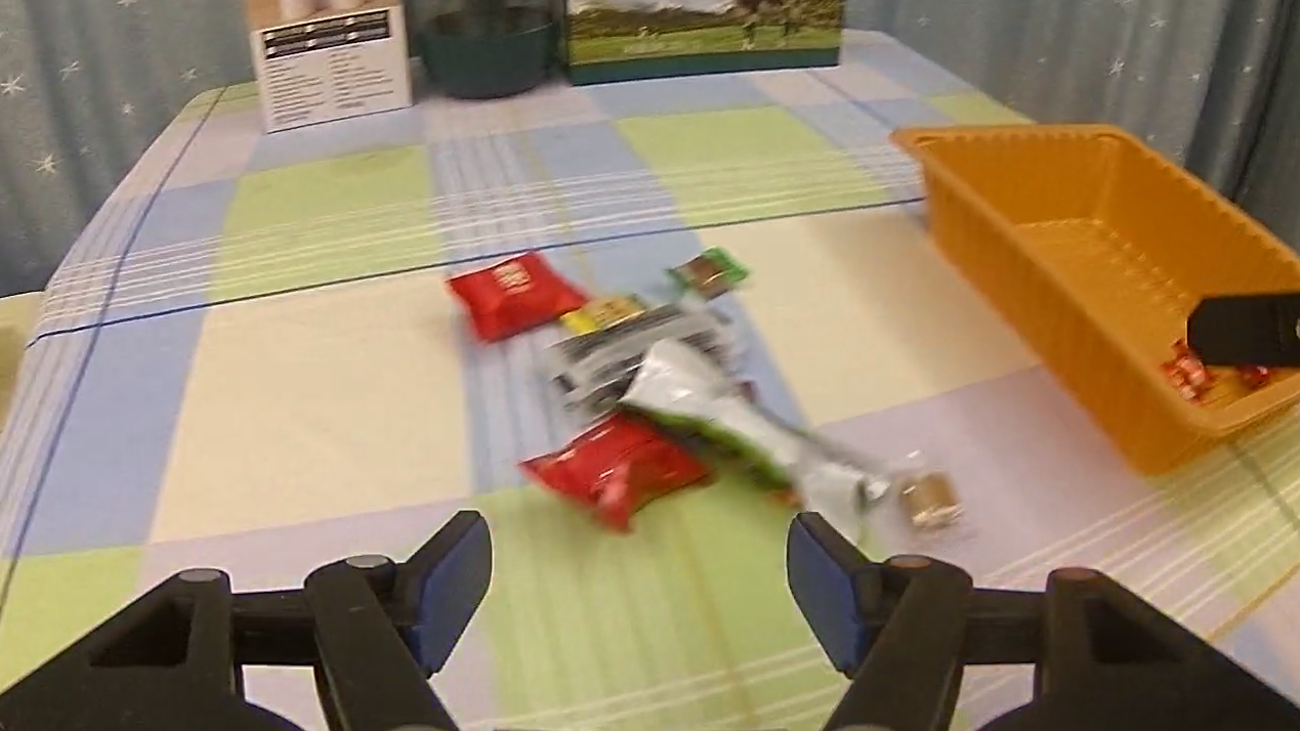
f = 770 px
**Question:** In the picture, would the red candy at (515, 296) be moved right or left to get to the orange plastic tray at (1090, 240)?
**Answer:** Right

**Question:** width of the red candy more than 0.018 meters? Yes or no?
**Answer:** Yes

